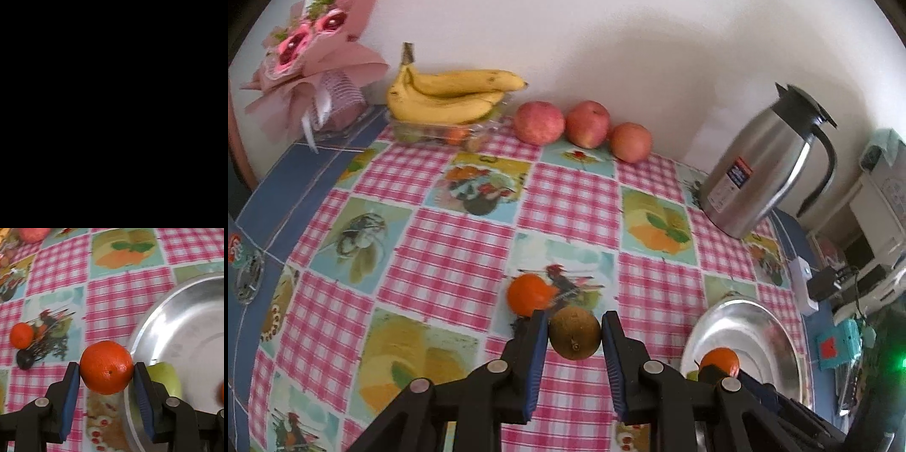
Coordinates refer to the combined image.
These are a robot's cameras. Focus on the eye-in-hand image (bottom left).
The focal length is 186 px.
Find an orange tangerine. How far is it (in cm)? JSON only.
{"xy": [107, 367], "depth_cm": 11.2}
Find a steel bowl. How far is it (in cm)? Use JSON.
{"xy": [211, 300], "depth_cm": 19.0}
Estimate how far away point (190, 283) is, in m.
0.184
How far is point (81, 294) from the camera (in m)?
0.269
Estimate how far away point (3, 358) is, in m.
0.265
